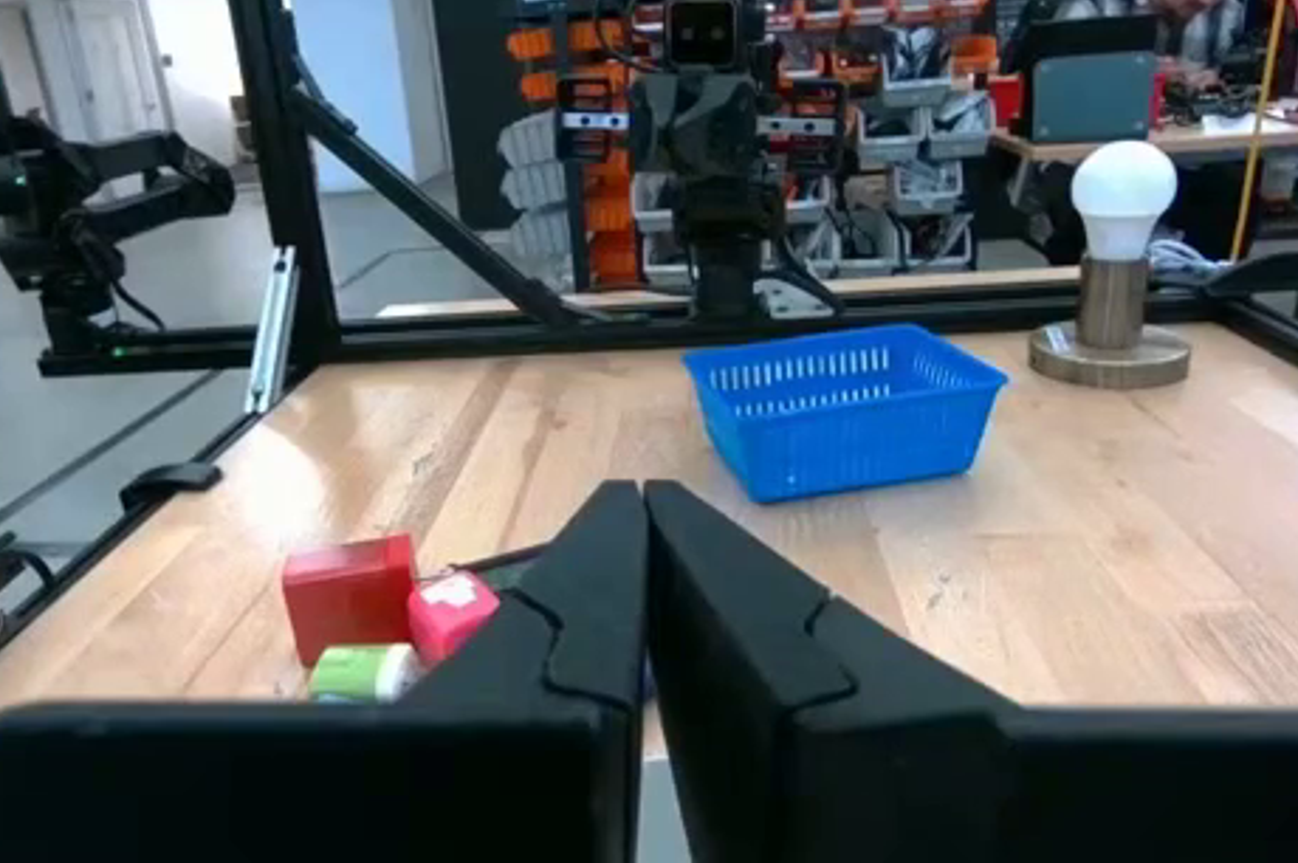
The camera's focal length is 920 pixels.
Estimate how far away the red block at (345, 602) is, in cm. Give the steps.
Real span: about 5.1 cm
Opposite edges: (290, 613), (412, 589)
Apparent span = sqrt((412 - 290)^2 + (613 - 589)^2) = 124 px
Depth = focal length * real span / apparent span = 920 * 5.1 / 124 = 37.8 cm
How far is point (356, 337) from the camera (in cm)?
81.5
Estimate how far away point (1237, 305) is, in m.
0.672
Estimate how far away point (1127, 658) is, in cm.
35.6
